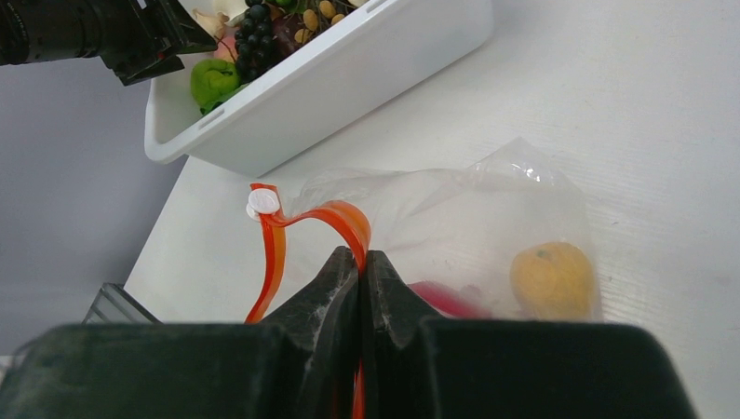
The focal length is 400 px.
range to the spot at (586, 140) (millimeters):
363
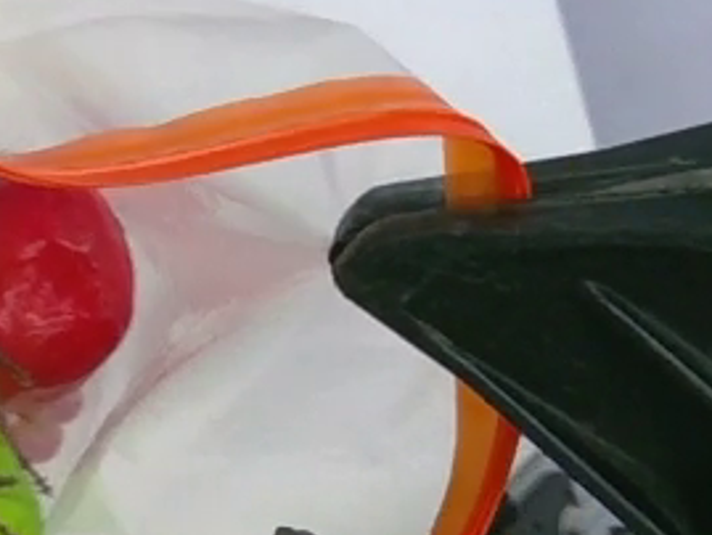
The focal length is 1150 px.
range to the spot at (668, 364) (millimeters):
187
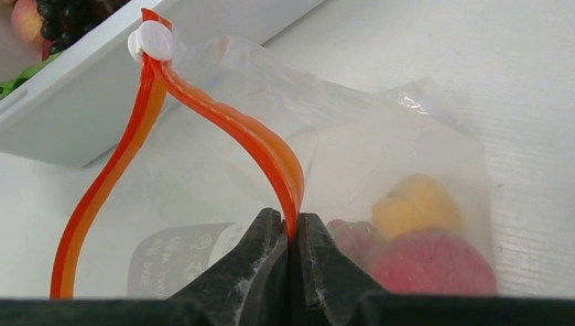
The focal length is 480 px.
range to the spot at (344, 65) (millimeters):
436
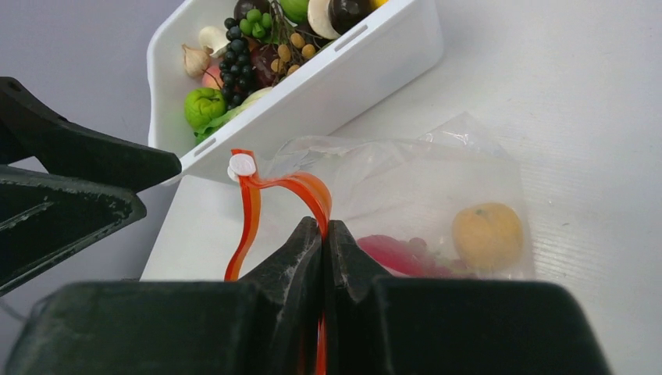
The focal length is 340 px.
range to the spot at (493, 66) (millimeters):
393
